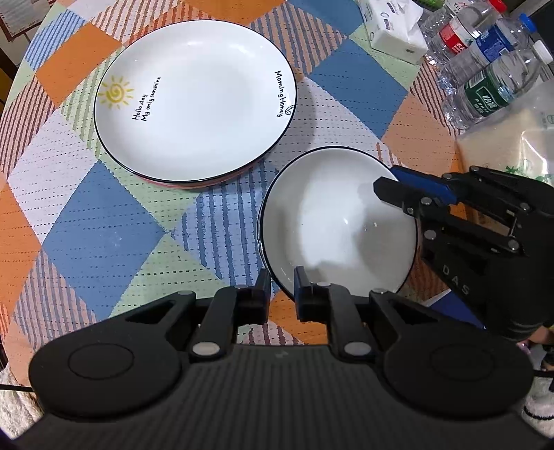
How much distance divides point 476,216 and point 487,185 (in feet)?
0.746

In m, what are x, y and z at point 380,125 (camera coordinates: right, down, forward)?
(0.134, -0.120, 0.311)

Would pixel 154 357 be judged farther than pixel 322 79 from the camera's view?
No

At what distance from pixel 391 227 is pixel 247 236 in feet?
0.452

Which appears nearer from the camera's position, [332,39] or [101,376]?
[101,376]

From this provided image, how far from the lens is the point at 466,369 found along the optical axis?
43mm

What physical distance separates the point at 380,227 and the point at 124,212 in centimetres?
24.2

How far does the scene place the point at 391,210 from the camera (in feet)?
0.604

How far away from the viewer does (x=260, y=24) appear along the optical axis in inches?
11.90

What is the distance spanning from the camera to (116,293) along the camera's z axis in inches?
8.60

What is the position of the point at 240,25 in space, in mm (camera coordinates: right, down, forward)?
(-45, -218, 236)

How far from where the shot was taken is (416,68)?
1.156 feet

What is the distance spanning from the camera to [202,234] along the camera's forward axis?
0.811ft

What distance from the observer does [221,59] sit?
0.253 meters

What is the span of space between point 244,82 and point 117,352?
275mm

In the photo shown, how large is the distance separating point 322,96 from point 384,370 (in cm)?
31.3

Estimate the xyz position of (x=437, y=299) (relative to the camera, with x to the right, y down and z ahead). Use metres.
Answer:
(0.215, 0.113, 0.289)

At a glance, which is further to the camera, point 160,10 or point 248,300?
point 160,10

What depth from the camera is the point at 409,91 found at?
0.336 m

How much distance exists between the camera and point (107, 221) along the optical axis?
0.228m

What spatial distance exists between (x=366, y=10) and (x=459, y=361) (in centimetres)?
49.1

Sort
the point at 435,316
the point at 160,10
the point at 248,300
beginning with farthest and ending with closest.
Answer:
the point at 160,10 > the point at 248,300 > the point at 435,316

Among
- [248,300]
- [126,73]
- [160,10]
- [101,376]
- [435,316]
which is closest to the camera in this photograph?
[101,376]
